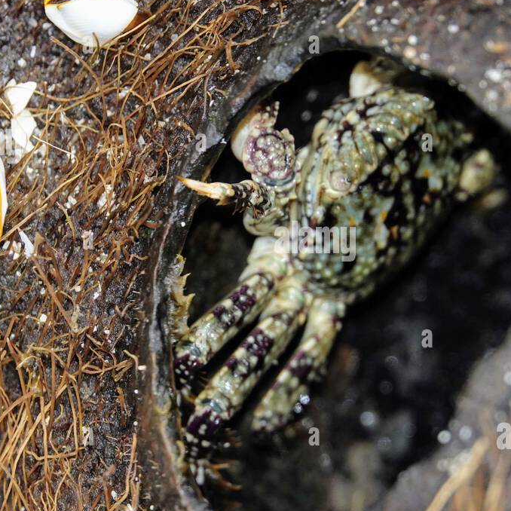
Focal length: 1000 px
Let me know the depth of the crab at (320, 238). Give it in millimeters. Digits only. 108
